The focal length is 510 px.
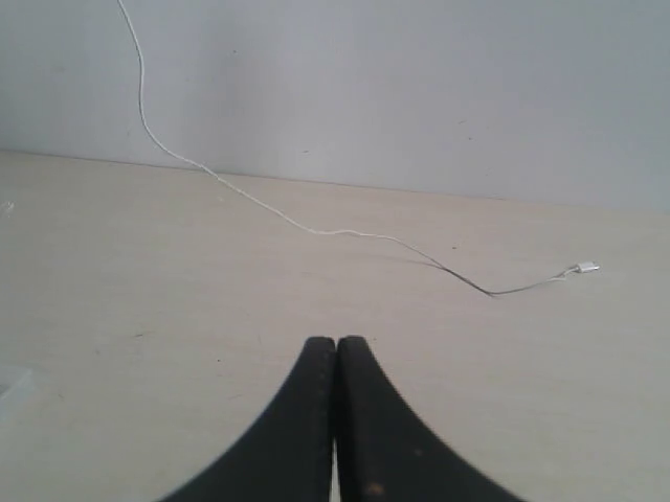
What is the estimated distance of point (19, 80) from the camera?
0.706 m

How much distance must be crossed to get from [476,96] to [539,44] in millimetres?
85

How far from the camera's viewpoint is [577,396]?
14.94 inches

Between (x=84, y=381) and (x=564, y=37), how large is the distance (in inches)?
22.70

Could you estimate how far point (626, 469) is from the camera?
0.327m

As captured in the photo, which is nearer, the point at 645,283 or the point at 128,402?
the point at 128,402

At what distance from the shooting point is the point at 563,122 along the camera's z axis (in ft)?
2.046

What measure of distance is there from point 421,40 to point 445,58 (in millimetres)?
35

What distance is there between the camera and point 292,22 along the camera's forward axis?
612mm

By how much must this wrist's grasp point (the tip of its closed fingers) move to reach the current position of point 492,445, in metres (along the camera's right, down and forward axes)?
(0.101, 0.104, 0.216)

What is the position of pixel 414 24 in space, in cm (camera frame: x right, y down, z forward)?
(9.2, -23.7, 59.4)

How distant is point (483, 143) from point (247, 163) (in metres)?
0.314

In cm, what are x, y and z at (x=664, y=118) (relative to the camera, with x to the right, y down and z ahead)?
(38.4, -13.1, 60.5)

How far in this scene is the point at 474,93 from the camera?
0.622 metres

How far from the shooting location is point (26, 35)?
67.3 centimetres

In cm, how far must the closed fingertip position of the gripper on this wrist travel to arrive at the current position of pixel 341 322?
31.7

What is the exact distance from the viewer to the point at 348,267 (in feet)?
1.674

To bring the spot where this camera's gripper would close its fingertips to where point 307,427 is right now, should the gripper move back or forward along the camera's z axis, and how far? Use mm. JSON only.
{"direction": "back", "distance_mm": 41}

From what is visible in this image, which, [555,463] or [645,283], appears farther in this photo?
[645,283]

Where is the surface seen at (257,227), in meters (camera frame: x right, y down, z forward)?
(-0.084, -0.005, 0.568)

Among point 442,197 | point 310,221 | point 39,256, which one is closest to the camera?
point 39,256

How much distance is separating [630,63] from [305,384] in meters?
0.630

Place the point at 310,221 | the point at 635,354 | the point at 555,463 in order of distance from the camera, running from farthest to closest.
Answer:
1. the point at 310,221
2. the point at 635,354
3. the point at 555,463

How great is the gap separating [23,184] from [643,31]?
72.1 centimetres

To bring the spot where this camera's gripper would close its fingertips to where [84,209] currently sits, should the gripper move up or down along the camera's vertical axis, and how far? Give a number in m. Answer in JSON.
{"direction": "up", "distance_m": 0.058}

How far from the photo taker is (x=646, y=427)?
35.8 centimetres

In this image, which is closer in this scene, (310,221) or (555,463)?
(555,463)
